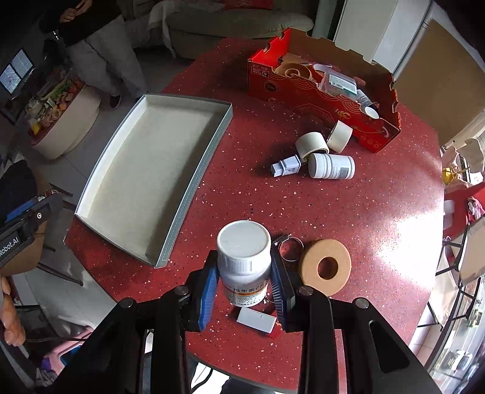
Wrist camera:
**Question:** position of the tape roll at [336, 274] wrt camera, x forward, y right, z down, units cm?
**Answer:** (23.2, 13.1, 9.6)

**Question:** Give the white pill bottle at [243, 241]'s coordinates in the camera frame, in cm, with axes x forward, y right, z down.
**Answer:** (9.9, -0.1, 1.8)

